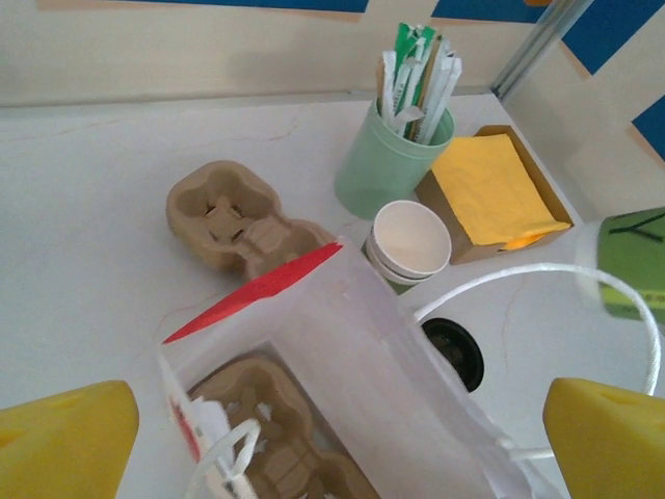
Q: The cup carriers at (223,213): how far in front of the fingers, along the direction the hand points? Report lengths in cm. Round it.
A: 37
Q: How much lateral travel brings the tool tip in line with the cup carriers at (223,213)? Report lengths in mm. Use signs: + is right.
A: -131
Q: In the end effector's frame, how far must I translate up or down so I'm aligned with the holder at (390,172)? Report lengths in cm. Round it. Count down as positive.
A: 6
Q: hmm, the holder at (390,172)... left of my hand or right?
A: right
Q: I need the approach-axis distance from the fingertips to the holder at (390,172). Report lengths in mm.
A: 417
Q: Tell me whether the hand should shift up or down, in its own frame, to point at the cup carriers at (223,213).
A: down
